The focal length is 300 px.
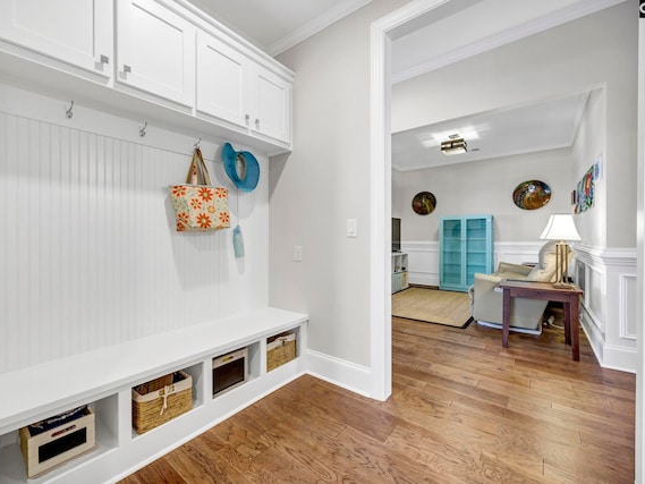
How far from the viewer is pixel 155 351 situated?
160 cm

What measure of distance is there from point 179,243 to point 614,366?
3.50 meters

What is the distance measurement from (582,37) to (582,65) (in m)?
0.21

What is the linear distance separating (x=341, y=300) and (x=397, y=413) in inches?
30.0

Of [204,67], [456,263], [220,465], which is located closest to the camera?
[220,465]

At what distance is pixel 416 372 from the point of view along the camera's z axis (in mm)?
2419

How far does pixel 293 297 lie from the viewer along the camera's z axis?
246cm

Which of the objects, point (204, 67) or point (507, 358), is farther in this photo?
point (507, 358)

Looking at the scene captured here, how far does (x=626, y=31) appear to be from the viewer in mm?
2377

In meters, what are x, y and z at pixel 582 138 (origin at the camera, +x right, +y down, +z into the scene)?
(3.45, -1.37, 4.18)

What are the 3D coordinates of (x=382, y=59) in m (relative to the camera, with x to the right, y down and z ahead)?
(0.38, -1.17, 1.96)

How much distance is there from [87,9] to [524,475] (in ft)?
9.38

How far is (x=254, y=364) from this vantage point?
2.01 meters

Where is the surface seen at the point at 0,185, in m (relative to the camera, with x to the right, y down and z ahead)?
(-1.47, -0.26, 1.32)

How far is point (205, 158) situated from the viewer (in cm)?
213

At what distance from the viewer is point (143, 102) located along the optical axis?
1.56 metres

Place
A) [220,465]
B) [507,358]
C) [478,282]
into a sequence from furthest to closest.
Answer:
[478,282], [507,358], [220,465]

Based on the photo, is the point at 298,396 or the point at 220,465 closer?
the point at 220,465

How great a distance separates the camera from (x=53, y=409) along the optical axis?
1122 mm

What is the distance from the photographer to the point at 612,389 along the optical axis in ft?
7.22

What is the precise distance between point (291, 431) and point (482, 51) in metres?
3.31

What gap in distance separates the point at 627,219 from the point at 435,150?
357cm

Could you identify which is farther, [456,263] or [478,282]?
[456,263]
